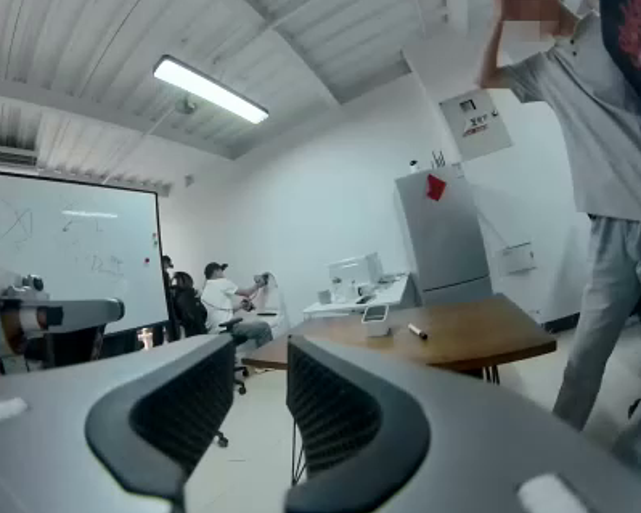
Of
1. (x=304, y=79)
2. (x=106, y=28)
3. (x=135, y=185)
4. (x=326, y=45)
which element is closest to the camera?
(x=106, y=28)

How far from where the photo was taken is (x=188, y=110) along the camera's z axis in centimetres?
166.3

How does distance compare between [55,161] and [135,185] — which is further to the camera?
[135,185]

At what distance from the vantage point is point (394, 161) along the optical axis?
2.43 meters

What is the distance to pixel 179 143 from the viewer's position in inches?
93.83

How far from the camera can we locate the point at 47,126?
4.322 feet

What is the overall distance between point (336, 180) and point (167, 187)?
339.8cm

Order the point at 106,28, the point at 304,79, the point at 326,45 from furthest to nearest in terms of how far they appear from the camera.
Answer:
1. the point at 304,79
2. the point at 326,45
3. the point at 106,28

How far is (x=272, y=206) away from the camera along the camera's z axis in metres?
3.05

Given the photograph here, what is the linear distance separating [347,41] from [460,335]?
2.53m

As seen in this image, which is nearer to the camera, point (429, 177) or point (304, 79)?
point (429, 177)

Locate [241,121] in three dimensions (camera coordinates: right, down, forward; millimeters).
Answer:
(-945, -1719, 2657)

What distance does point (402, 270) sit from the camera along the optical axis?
8.035 feet

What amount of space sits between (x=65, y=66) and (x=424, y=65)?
340.6 centimetres

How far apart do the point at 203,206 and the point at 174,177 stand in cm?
90.1

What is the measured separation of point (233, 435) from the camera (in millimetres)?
1497

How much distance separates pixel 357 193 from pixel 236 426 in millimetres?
2405

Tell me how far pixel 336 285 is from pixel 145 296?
1.21 meters

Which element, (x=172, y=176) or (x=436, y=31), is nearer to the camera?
(x=436, y=31)

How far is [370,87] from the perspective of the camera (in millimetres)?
2452

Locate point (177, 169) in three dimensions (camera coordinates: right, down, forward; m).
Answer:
(-2.364, -1.436, 3.396)

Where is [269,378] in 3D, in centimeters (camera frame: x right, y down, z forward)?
(-48.0, 128.3, 240.7)

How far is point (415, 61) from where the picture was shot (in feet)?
6.71
